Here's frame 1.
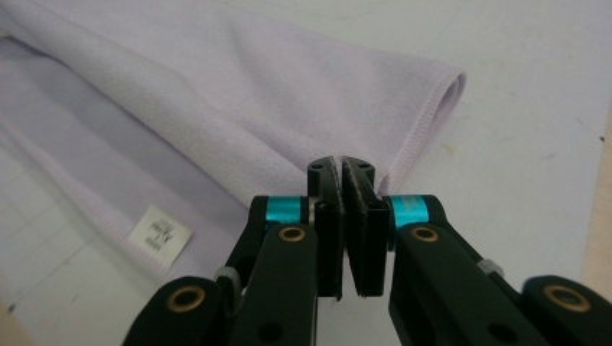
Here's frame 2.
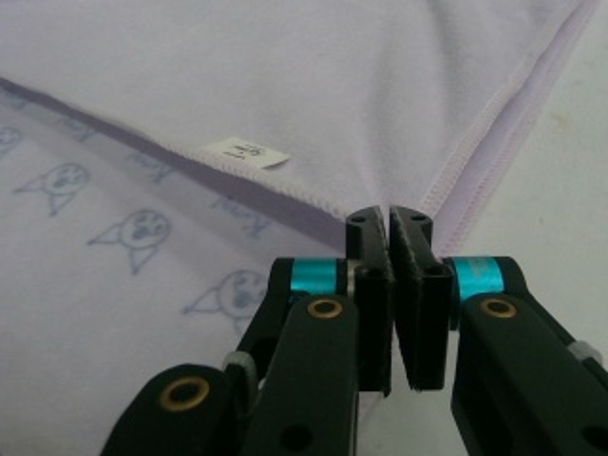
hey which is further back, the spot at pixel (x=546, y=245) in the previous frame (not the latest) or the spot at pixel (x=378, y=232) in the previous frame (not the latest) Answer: The spot at pixel (x=546, y=245) in the previous frame (not the latest)
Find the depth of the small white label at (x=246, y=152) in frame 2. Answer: 18.2 centimeters
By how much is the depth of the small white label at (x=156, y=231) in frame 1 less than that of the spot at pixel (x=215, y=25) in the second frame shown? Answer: 10.9 centimeters
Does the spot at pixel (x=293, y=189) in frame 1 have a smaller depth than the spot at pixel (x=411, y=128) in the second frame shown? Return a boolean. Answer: True
